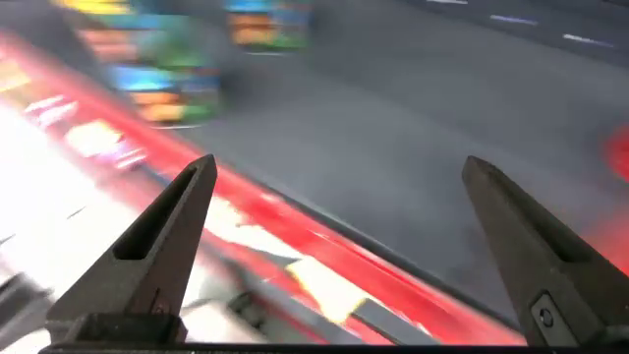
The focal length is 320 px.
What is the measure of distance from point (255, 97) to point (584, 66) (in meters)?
0.326

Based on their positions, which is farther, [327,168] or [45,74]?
[45,74]

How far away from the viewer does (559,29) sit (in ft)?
1.059

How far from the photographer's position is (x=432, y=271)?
0.214 metres

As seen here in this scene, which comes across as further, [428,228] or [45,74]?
[45,74]

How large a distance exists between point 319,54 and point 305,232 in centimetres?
19.3

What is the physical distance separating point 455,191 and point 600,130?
149mm

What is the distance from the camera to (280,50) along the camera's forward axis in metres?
0.338

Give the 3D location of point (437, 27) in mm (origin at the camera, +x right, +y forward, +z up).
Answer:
(137, 355, 168)

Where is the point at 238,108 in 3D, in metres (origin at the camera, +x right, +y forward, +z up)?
(-0.070, 0.297, 0.064)

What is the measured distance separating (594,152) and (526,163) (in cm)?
5.9

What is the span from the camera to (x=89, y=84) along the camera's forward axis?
1.062 feet

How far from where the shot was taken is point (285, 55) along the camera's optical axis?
334mm

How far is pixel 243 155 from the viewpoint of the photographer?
26.8 centimetres

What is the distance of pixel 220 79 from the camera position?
1.046 ft

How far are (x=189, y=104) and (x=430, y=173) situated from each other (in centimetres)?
21.8

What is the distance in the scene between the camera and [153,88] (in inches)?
10.22

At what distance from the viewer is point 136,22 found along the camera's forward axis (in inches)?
8.30

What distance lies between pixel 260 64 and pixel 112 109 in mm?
149

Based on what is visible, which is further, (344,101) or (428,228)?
(344,101)

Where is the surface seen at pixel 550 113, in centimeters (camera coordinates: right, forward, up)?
(21.2, 28.6, 5.8)
